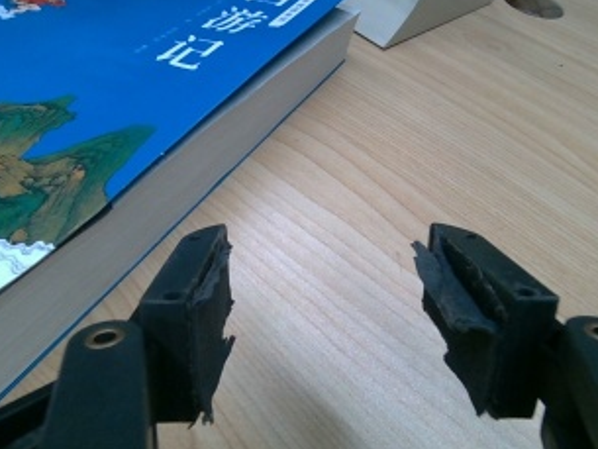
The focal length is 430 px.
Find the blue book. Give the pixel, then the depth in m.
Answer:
(26, 118), 0.147 m

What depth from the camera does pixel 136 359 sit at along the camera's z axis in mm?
61

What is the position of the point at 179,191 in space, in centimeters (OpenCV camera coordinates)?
(-4.4, -1.2, 15.7)

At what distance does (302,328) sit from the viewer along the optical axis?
148mm

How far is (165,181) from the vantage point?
5.74 inches

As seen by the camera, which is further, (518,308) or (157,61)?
(157,61)

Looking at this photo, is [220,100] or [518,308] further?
[220,100]

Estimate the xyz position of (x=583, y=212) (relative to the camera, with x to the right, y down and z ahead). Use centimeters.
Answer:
(13.4, -0.6, 20.2)

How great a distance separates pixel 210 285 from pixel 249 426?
6.7cm

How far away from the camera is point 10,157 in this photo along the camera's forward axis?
135mm

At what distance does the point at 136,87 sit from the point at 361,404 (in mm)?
138

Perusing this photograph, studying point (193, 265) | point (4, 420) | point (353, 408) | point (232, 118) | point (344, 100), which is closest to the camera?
point (4, 420)

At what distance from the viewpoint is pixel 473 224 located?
188 millimetres

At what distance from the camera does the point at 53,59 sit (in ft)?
0.55

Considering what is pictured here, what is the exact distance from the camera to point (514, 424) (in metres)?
0.14

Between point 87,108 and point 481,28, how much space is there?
0.909 ft

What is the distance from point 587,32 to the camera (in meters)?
0.33

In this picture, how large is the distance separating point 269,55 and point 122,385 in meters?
0.15
